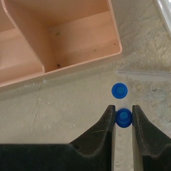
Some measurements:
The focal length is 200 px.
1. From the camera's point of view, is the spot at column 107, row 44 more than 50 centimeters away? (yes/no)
no
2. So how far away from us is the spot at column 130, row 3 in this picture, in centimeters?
I'd estimate 23.9 centimeters.
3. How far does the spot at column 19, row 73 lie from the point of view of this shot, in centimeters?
The spot at column 19, row 73 sits about 23.7 centimeters away.
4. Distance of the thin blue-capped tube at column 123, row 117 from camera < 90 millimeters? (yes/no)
no
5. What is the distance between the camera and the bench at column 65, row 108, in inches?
The depth is 10.0 inches.
